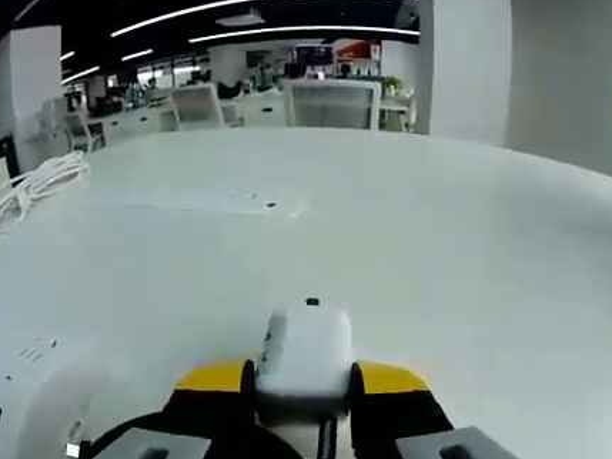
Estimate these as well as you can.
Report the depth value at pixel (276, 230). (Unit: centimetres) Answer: 28 centimetres
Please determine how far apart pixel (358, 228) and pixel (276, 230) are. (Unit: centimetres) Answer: 8 centimetres
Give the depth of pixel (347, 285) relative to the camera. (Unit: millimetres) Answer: 207 millimetres
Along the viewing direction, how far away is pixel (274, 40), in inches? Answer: 172 inches
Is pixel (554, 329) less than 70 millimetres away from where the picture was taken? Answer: no
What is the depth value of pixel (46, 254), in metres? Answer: 0.23 metres
